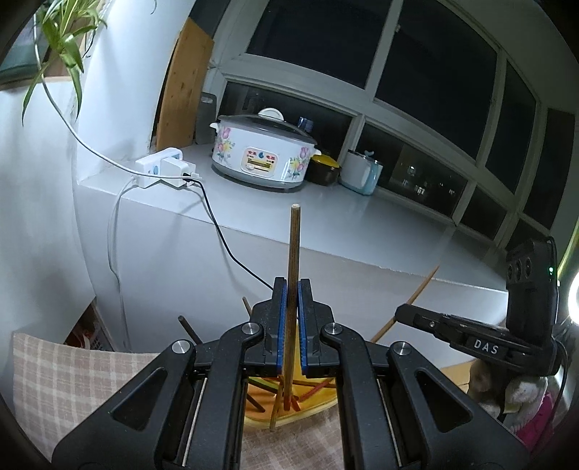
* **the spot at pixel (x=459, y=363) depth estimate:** 26.1 in.
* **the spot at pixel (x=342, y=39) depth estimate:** 29.8 in.
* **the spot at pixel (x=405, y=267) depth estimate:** 15.6 in.
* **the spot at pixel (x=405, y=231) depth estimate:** 24.3 in.
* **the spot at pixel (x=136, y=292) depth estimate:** 15.6 in.
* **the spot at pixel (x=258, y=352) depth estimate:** 2.7 in.
